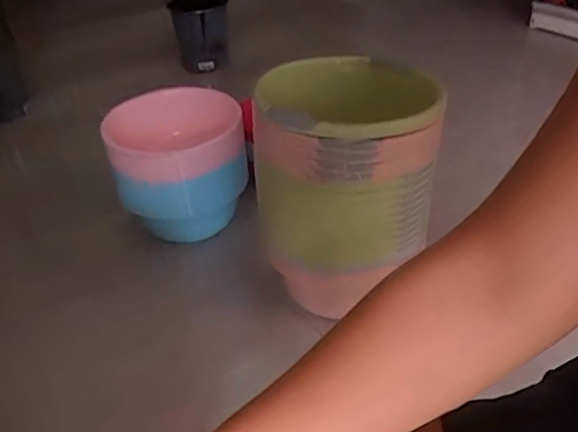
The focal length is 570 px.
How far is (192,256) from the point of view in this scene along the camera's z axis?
1.36 m

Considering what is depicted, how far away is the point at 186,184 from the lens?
48.77 inches

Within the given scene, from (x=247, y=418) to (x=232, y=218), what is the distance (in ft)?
3.44

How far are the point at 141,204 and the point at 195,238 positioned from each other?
19.5 centimetres

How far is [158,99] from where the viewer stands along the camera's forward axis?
4.317 ft

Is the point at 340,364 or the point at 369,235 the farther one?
the point at 369,235

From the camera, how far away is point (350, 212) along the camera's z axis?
37.68 inches

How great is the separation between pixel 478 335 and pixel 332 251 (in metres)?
0.65

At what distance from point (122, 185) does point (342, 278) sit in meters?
0.51

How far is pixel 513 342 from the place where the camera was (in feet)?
1.14

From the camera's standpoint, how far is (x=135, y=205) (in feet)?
4.06

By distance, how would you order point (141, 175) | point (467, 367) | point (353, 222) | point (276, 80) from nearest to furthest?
point (467, 367), point (353, 222), point (276, 80), point (141, 175)

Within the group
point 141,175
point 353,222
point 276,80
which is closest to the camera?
point 353,222

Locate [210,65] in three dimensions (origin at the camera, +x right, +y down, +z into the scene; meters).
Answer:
(-0.291, -0.556, 2.094)

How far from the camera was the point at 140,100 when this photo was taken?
1277 mm

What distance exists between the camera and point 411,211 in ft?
3.42

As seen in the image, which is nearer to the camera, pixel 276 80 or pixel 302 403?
pixel 302 403

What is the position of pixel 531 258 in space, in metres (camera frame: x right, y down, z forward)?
(0.136, 0.024, 0.318)

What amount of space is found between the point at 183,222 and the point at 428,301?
1.04 metres

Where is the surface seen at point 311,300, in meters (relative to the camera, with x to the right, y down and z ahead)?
(0.044, 0.170, 1.138)

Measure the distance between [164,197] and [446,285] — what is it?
38.69 inches

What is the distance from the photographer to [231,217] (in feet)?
4.64

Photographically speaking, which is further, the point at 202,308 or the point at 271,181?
the point at 202,308
